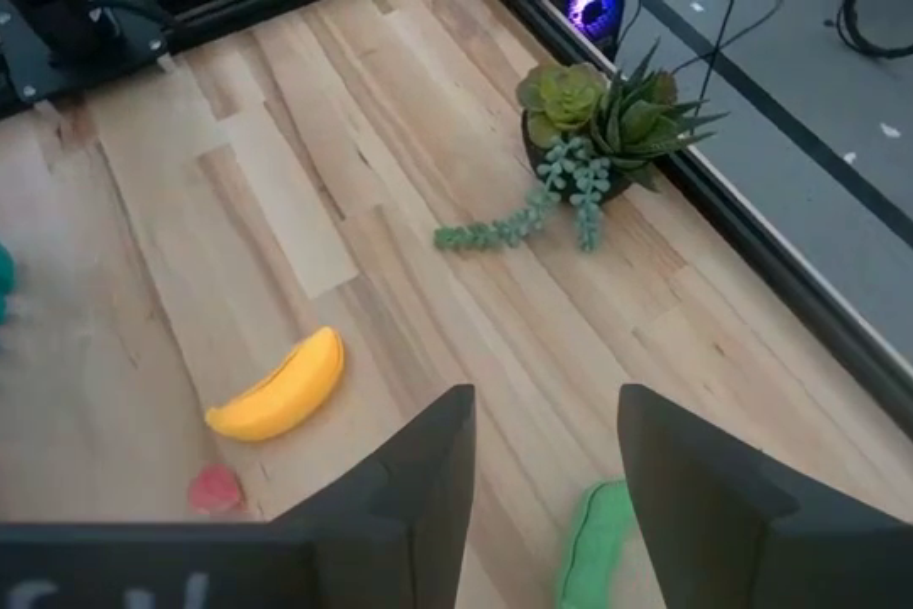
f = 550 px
The leafy plant located at 558,92 lies at roughly 38.4 cm from the camera.
In reality, the banana is 3.4 cm wide.
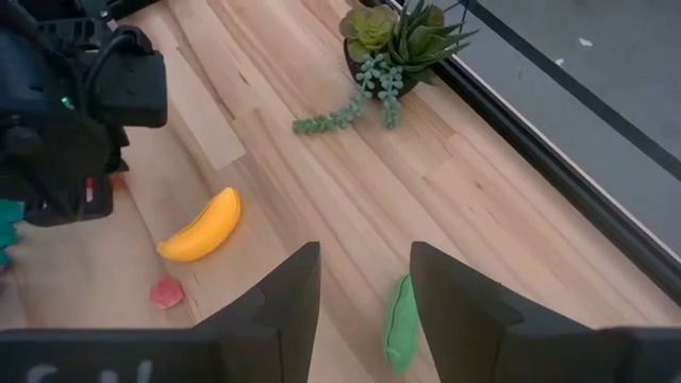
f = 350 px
The banana lies at roughly 33.3 cm from the camera.
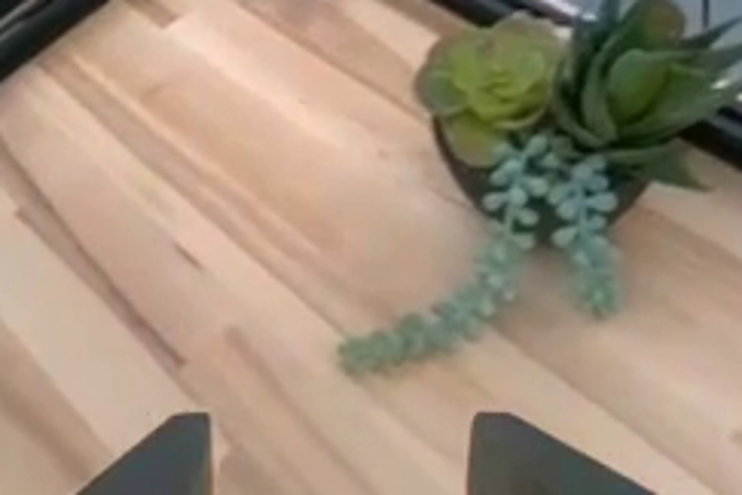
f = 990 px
The leafy plant located at 490,71 lies at roughly 41.4 cm from the camera.
